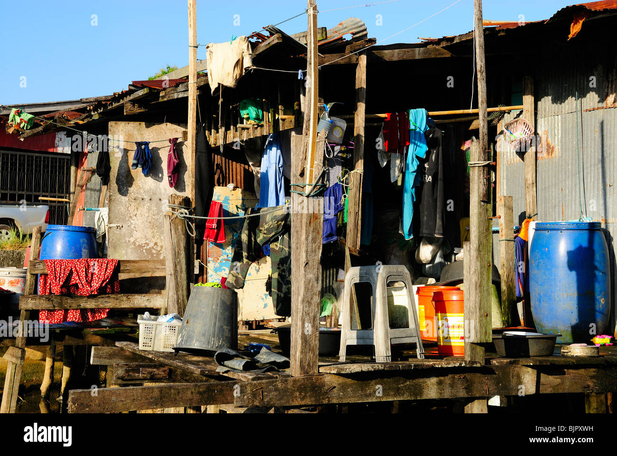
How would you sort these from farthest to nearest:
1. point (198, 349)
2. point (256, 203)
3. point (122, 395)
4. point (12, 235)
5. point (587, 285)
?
point (12, 235), point (256, 203), point (587, 285), point (198, 349), point (122, 395)

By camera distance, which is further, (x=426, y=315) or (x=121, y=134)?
(x=121, y=134)

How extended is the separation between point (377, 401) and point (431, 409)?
114 inches

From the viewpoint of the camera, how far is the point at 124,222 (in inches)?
451

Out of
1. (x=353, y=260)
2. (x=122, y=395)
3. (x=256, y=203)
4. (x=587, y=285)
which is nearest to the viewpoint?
(x=122, y=395)

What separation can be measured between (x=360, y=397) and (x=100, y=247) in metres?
7.93

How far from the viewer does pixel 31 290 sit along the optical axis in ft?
27.3

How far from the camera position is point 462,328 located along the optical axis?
6168 millimetres

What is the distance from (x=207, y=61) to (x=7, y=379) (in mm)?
5318

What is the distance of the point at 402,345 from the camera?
21.3 feet

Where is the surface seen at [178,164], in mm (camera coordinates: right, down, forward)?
(-2330, -1138, 11555)

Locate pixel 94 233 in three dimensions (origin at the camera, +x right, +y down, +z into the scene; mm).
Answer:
(-3337, 85, 10023)

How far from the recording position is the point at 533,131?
8469 millimetres

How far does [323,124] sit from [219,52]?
78.8 inches

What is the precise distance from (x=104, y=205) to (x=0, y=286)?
122 inches

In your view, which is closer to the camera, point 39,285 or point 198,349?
point 198,349

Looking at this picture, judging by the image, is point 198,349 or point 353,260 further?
point 353,260

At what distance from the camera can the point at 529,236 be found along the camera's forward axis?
816cm

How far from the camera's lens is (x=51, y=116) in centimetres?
1309

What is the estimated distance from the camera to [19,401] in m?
11.1

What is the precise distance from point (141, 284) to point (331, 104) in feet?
15.8

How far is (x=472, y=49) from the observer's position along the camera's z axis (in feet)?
27.5

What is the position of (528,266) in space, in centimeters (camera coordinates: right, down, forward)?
(277, 49, 808)
